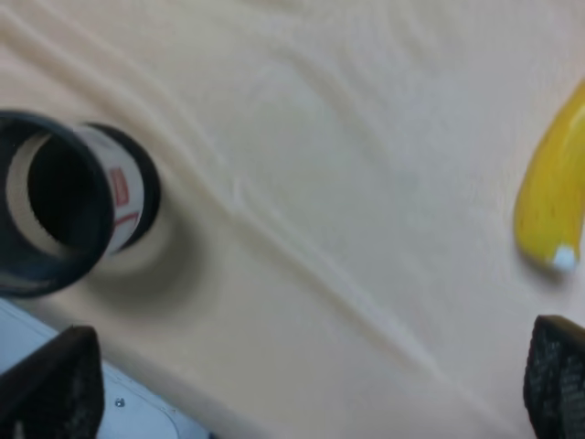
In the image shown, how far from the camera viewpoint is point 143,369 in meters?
0.374

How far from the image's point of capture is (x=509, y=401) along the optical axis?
36.9 centimetres

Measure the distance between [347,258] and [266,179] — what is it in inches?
2.86

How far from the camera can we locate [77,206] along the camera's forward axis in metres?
0.355

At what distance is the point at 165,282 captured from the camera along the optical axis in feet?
1.193

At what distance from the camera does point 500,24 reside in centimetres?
33.5

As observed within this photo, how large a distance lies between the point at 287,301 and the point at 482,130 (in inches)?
6.41

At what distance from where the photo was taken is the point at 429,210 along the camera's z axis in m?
0.353

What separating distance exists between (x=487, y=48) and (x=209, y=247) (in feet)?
0.690

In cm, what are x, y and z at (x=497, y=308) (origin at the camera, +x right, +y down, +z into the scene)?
(13.1, 5.7, 36.1)

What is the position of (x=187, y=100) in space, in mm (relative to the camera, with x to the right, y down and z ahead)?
(-66, -74, 346)

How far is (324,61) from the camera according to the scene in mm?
341

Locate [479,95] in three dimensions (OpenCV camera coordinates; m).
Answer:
(0.113, -0.076, 0.342)

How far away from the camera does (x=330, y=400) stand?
372 millimetres

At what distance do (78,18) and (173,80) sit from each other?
2.62 inches

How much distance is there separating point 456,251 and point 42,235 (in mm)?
258

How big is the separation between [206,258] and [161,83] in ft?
0.370

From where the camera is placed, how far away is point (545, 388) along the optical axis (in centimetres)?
10.6
